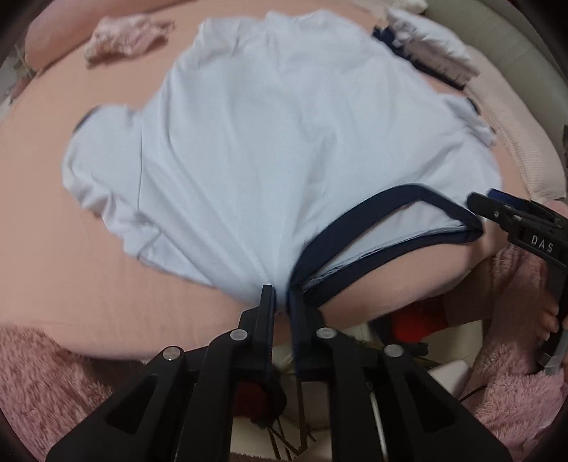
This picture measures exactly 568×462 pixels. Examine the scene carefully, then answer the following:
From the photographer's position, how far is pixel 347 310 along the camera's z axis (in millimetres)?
125

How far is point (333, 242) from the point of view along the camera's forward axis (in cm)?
11.7

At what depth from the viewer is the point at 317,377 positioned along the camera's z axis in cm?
6.0

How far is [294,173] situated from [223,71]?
147mm

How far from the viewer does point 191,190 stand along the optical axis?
0.121 meters

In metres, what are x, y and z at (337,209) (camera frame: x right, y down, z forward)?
(0.035, -0.017, 0.129)

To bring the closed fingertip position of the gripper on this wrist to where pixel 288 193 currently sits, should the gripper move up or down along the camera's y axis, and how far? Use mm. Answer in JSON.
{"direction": "up", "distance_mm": 60}

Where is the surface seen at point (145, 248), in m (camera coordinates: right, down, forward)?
(-0.086, 0.006, 0.120)

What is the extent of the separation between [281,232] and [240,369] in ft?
0.244

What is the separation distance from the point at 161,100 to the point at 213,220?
0.136 meters

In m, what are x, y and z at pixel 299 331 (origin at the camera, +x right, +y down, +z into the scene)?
(0.007, 0.033, 0.073)

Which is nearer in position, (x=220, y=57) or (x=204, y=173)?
(x=204, y=173)

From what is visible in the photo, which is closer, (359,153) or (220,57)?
(359,153)

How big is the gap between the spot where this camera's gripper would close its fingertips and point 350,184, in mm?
84

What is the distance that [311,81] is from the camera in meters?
0.162

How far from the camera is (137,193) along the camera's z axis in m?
0.123

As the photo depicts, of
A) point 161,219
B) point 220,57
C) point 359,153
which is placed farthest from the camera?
point 220,57

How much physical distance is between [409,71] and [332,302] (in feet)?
0.961

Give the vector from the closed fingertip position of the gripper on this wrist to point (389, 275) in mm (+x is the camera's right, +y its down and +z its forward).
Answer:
(73, -10, 0)

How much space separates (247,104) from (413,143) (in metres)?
0.143

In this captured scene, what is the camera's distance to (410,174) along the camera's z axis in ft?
0.462

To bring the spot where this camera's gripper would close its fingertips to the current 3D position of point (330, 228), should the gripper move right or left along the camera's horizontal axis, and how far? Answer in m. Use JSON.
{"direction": "right", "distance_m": 0.028}

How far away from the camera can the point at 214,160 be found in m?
0.130

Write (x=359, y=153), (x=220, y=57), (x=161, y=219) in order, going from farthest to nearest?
(x=220, y=57), (x=359, y=153), (x=161, y=219)

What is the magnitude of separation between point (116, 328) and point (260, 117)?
18.3 centimetres

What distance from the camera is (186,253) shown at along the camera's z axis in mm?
116
